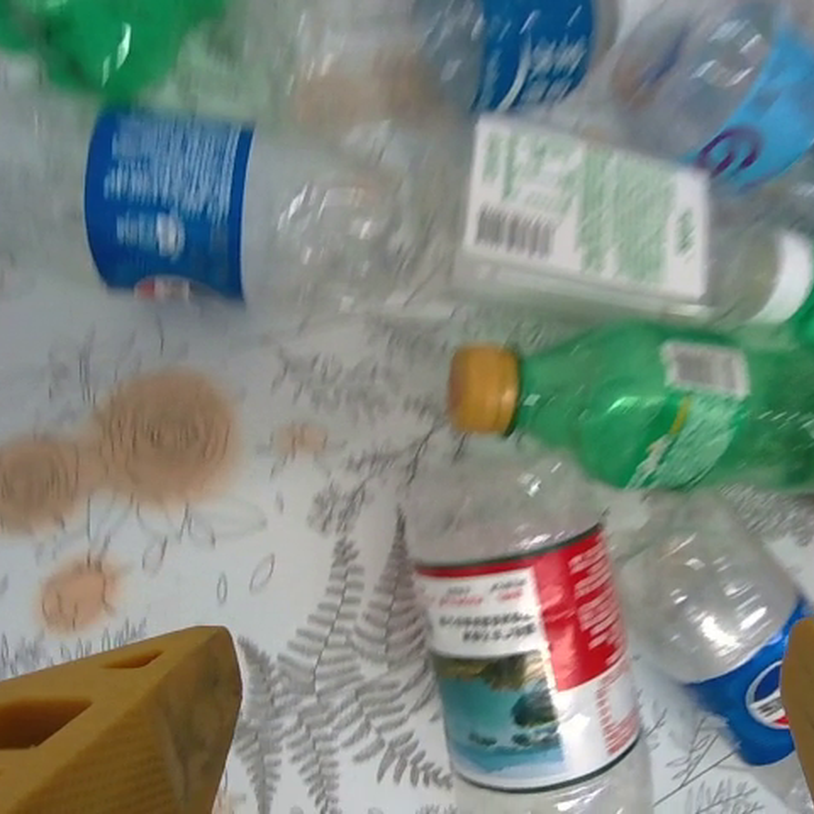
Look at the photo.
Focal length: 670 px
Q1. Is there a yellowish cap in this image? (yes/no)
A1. yes

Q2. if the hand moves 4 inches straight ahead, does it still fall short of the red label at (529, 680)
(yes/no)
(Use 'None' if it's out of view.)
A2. no

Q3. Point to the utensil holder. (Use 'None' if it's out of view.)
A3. None

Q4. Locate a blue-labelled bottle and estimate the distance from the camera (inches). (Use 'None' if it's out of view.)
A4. (733, 652), 8.5 inches

